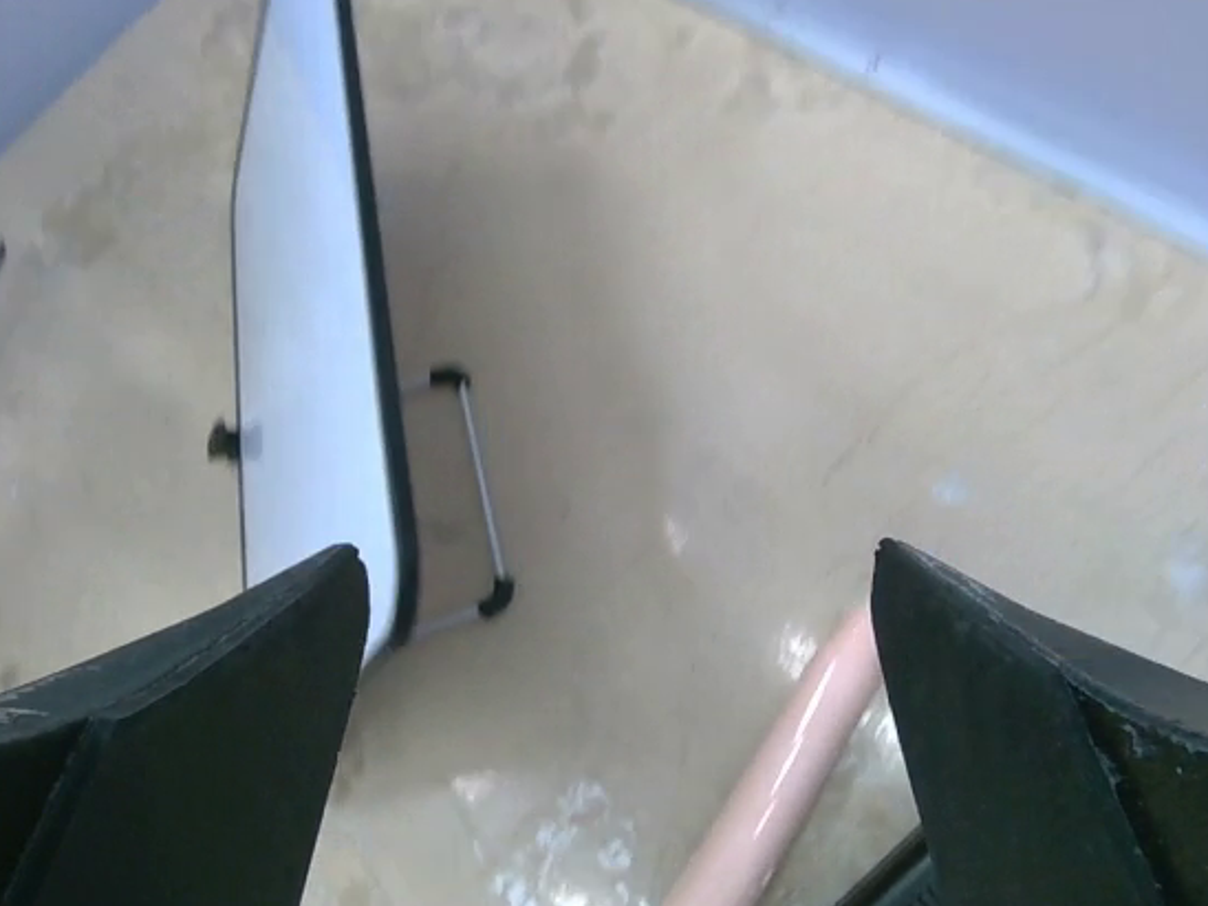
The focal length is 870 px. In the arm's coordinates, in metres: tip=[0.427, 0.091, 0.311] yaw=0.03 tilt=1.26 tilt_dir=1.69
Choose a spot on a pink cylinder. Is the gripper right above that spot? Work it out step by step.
Pink cylinder: pixel (772, 796)
Where the gripper would land: (778, 710)
Error right in the picture ≈ -0.002 m
Error up in the picture ≈ -0.040 m
Picture right, in the arm's axes = (cos(yaw), sin(yaw)) = (cos(0.03), sin(0.03)) = (1.000, 0.030)
Picture up, in the arm's axes = (-sin(yaw), cos(yaw)) = (-0.030, 1.000)
Move = error right × picture right + error up × picture up = -0.002 × (1.000, 0.030) + (-0.040) × (-0.030, 1.000) = (-0.001, -0.040) m
Target = tip + move = (0.427, 0.091) + (-0.001, -0.040) = (0.426, 0.051) m
Distance to move = √((-0.001)² + (-0.040)²) = 0.040 m
Lined up (within 0.02 m)? 0.040 ≥ 0.02, so no
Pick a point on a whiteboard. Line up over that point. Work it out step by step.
Whiteboard: pixel (298, 311)
Where the gripper would land: (778, 710)
Error right in the picture ≈ -0.174 m
Error up in the picture ≈ 0.149 m
Picture right, in the arm's axes = (cos(yaw), sin(yaw)) = (cos(0.03), sin(0.03)) = (1.000, 0.030)
Picture up, in the arm's axes = (-sin(yaw), cos(yaw)) = (-0.030, 1.000)
Move = error right × picture right + error up × picture up = -0.174 × (1.000, 0.030) + 0.149 × (-0.030, 1.000) = (-0.178, 0.144) m
Target = tip + move = (0.427, 0.091) + (-0.178, 0.144) = (0.249, 0.235) m
Distance to move = √((-0.178)² + 0.144²) = 0.229 m
Lined up to begin with (within 0.02 m)? 0.229 ≥ 0.02, so no
